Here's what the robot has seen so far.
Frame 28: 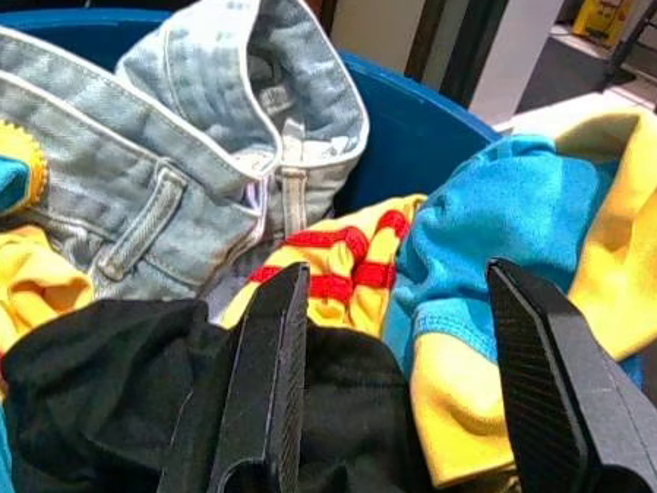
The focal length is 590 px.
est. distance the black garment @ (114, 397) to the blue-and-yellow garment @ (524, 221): 15.4 centimetres
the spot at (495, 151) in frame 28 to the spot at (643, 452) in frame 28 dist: 19.5 centimetres
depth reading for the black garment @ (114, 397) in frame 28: 15.5 centimetres
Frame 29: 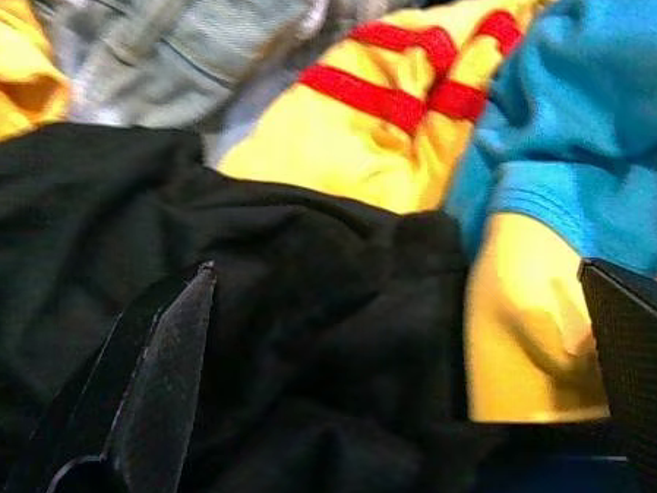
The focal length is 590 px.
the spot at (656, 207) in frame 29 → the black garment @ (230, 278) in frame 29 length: 10.1 centimetres
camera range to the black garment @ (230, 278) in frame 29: 11.9 centimetres
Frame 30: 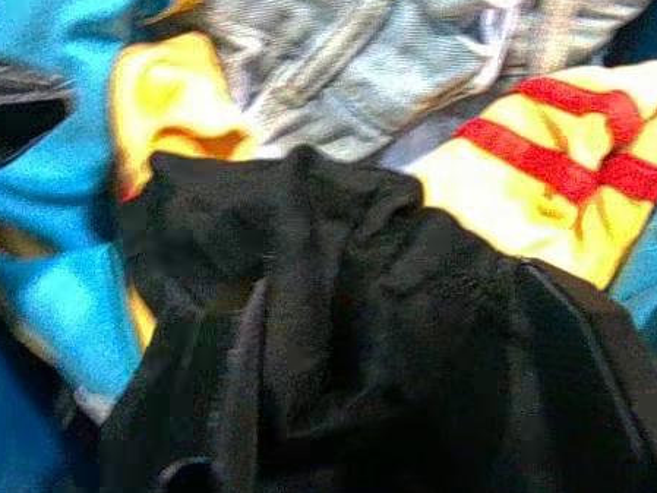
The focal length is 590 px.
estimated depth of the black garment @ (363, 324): 10.5 centimetres
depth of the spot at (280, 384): 9.8 centimetres
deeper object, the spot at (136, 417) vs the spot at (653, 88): the spot at (653, 88)
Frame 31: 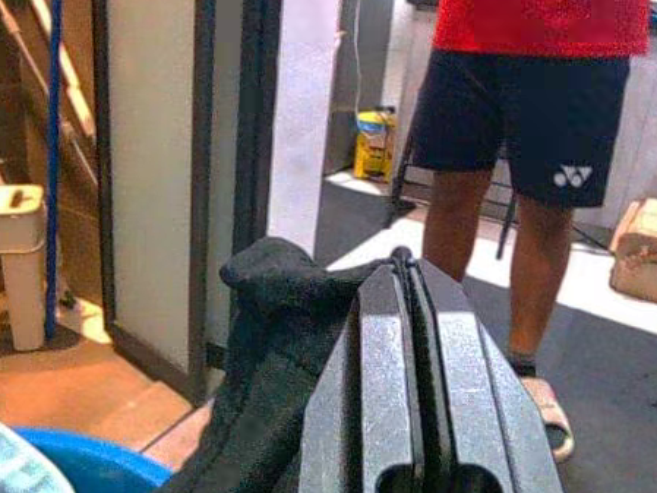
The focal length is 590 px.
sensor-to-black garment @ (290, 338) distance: 11.5 centimetres
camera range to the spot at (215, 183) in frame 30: 11.7 centimetres
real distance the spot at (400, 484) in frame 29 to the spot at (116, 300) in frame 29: 6.6 centimetres
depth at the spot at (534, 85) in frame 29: 15.8 centimetres
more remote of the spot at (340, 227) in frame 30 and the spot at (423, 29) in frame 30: the spot at (423, 29) in frame 30
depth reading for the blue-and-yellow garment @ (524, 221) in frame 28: 22.5 centimetres
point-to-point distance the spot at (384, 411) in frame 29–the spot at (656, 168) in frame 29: 8.7 centimetres
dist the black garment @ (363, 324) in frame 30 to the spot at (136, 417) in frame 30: 4.5 centimetres
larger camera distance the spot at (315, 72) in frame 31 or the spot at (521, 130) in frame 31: the spot at (315, 72) in frame 31
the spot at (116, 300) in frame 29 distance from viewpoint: 12.2 centimetres
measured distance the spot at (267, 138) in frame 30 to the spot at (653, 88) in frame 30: 12.3 centimetres
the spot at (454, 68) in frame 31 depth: 107.5 centimetres
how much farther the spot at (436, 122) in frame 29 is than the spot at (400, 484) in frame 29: 7.8 centimetres
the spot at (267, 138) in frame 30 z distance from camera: 20.6 centimetres
